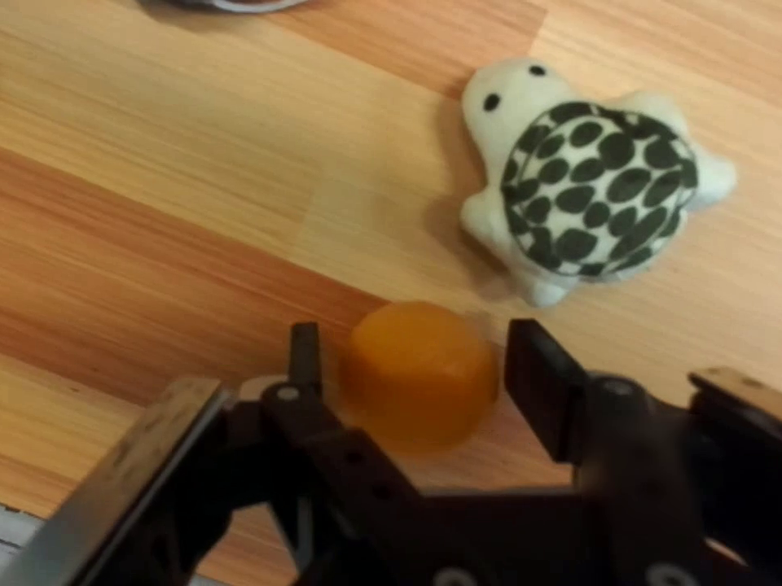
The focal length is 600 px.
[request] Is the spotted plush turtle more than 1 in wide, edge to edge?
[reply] yes
